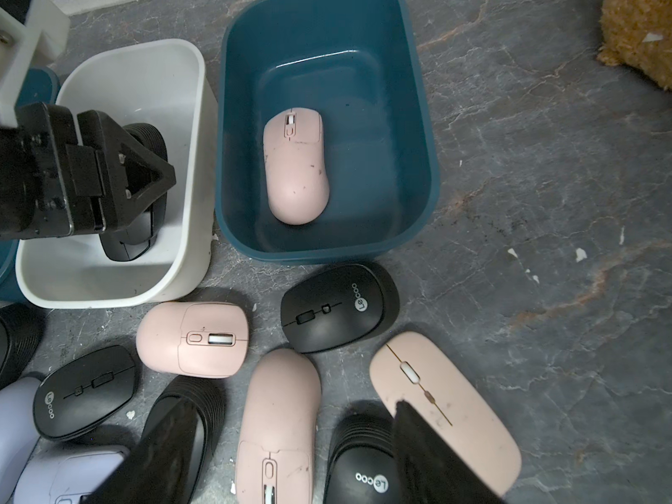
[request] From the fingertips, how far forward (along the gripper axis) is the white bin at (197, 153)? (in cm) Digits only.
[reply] 18.8
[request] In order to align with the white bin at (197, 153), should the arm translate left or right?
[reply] left
